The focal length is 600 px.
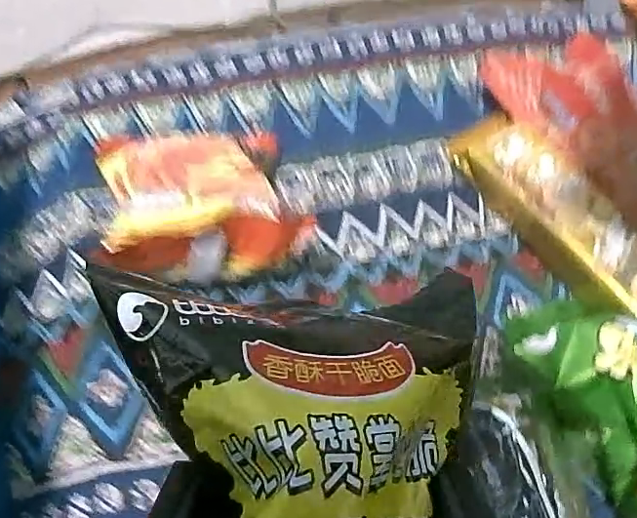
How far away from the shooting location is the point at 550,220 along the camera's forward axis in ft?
0.823

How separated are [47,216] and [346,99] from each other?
0.162 meters

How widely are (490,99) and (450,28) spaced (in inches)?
1.94

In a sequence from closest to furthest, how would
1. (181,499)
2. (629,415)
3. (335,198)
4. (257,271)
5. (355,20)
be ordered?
(181,499) → (629,415) → (257,271) → (335,198) → (355,20)

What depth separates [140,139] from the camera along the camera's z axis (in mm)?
284

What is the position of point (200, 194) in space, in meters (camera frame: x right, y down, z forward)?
(-0.041, -0.023, 0.207)

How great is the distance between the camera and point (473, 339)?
120mm

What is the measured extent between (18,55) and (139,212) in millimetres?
794

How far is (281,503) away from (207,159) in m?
0.153

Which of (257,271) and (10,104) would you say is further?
(10,104)

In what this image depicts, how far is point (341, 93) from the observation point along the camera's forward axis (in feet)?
1.012

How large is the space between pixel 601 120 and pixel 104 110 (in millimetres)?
246

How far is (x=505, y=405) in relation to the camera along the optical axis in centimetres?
21.4

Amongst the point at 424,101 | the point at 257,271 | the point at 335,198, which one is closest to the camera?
the point at 257,271

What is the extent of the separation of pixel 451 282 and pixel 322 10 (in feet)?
2.850

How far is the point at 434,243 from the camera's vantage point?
10.84 inches

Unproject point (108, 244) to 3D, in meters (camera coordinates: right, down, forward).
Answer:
(-0.071, -0.006, 0.194)

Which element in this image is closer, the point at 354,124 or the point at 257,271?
the point at 257,271

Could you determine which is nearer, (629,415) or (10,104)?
(629,415)

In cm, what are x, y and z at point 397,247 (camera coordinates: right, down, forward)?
(3.6, -0.6, 27.2)

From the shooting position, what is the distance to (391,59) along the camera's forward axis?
31.6 cm

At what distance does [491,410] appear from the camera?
21.4cm

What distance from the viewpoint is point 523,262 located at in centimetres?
27.4
